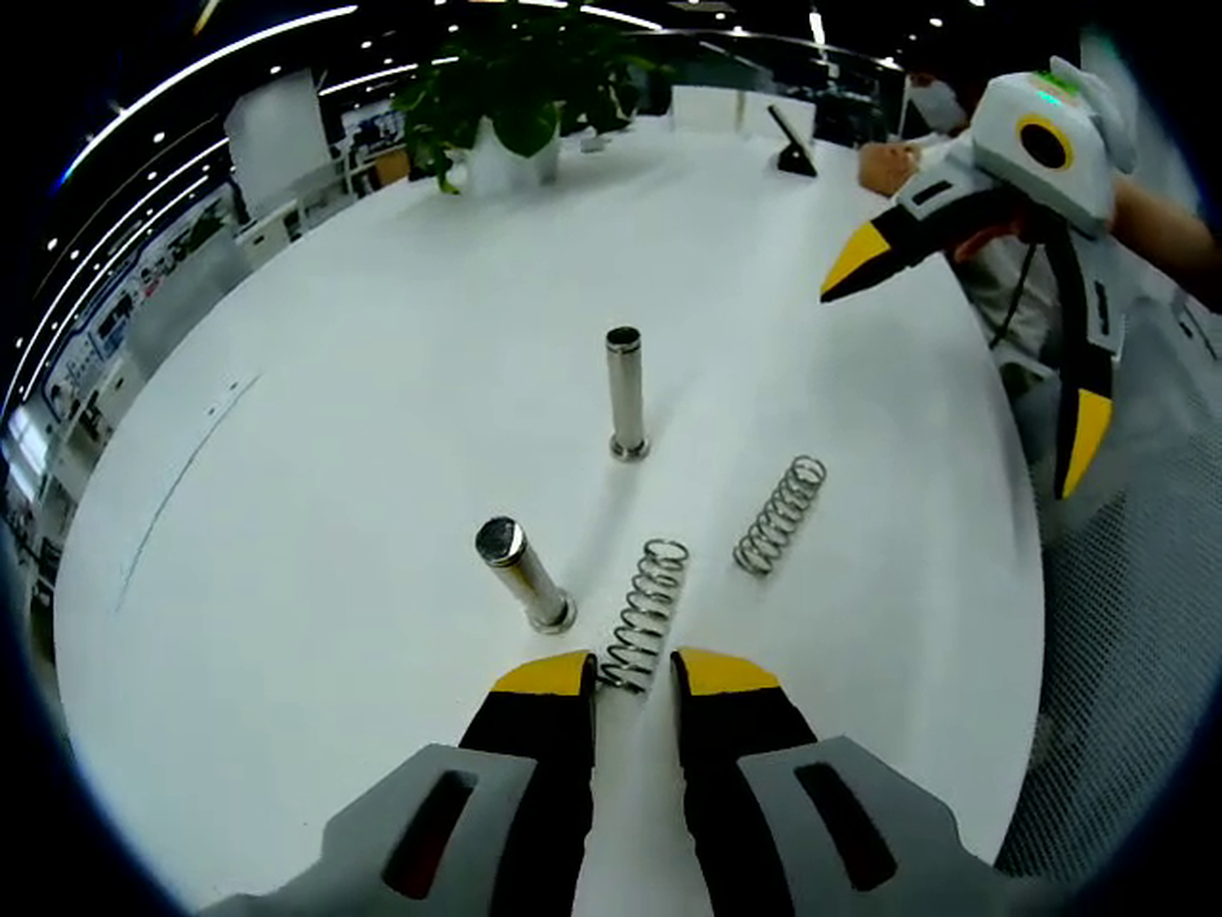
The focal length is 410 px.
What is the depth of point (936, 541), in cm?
14.0
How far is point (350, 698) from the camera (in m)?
0.110
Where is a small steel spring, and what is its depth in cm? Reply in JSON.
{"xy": [646, 612], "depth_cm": 13.3}
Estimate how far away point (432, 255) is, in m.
0.337
